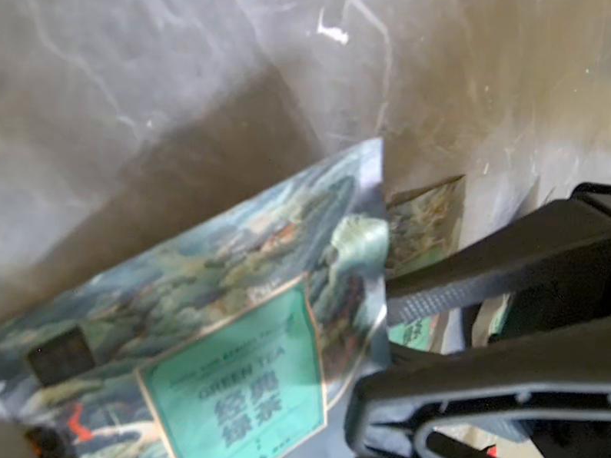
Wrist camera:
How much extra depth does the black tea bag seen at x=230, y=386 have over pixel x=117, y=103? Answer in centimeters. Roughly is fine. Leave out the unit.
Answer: 3
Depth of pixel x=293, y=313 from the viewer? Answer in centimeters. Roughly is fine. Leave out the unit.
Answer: 11
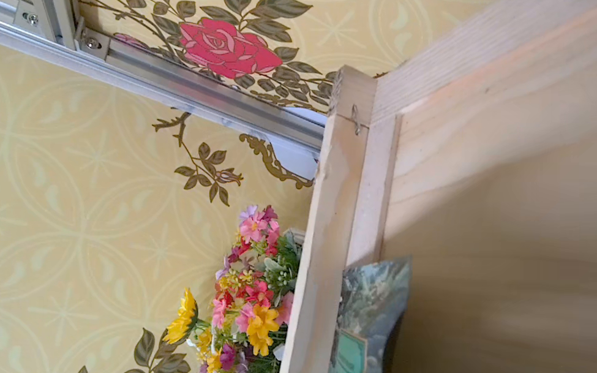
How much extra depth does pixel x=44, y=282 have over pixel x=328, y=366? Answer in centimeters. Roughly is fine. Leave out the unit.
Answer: 37
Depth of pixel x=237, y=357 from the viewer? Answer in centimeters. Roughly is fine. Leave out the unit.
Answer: 44
